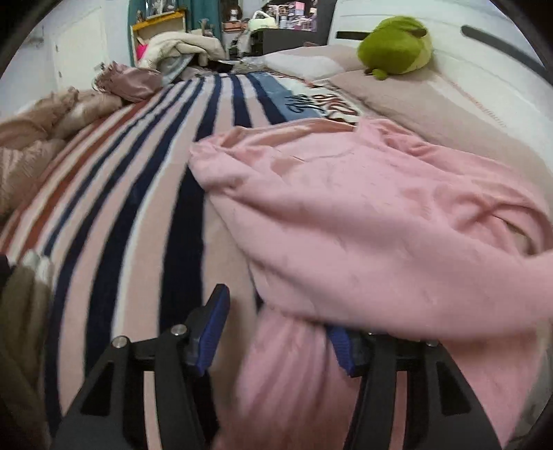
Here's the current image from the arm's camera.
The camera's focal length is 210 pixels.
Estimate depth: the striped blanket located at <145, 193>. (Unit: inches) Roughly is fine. Somewhere near 8 inches.
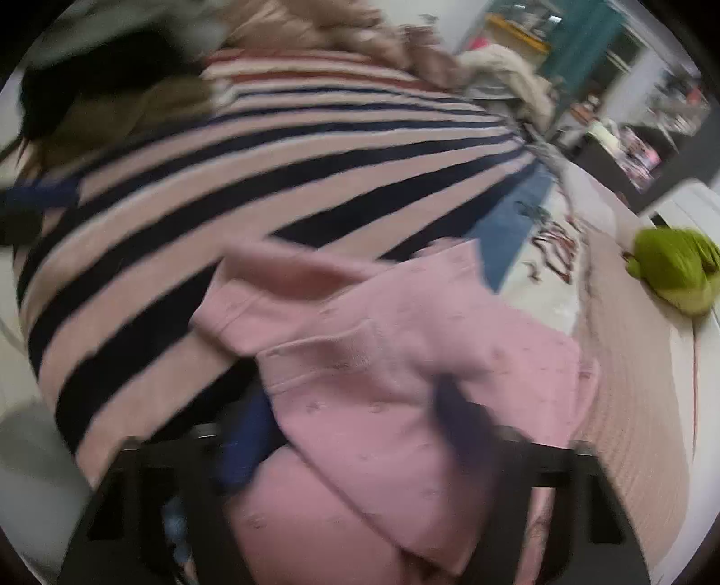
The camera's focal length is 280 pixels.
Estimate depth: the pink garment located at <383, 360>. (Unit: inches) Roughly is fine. Somewhere near 5 inches.
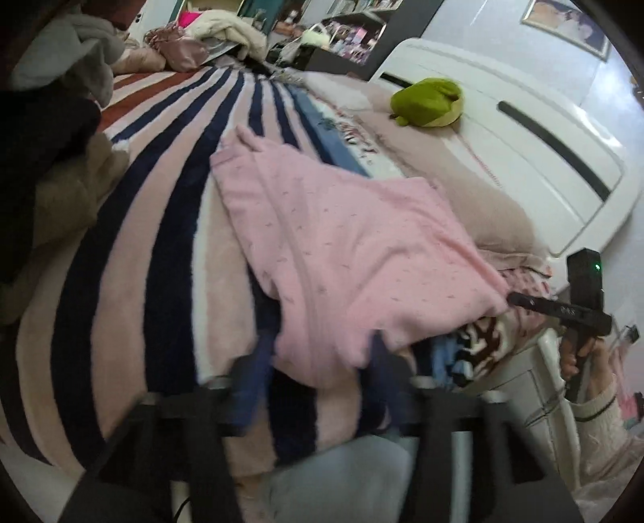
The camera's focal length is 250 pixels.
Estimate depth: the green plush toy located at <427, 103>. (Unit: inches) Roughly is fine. Somewhere near 23 inches.
